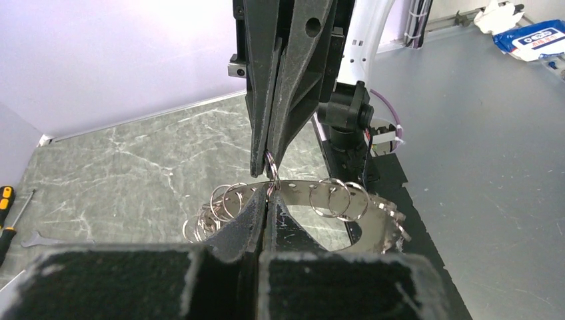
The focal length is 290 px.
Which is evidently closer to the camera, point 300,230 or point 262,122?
point 300,230

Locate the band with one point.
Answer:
(373, 203)

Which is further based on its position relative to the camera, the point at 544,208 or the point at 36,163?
the point at 36,163

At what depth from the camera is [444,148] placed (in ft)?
1.74

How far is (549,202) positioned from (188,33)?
743 mm

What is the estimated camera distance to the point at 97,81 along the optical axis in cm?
68.7

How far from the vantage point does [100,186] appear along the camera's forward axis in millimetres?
624

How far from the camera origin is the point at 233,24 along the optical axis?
2.096 feet

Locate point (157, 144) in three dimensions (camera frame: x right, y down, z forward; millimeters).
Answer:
(-290, -41, 670)

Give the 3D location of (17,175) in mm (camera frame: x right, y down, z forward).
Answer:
(-633, 33, 681)

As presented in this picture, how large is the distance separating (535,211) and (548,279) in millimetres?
102

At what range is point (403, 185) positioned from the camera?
0.50 m

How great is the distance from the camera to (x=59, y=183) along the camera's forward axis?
65.0 centimetres

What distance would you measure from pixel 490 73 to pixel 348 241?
49.9 centimetres

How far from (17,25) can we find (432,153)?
2.764 feet

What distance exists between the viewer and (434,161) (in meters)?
0.52

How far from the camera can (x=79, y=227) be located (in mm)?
570

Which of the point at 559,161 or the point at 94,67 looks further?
the point at 94,67

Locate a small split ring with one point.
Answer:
(271,163)
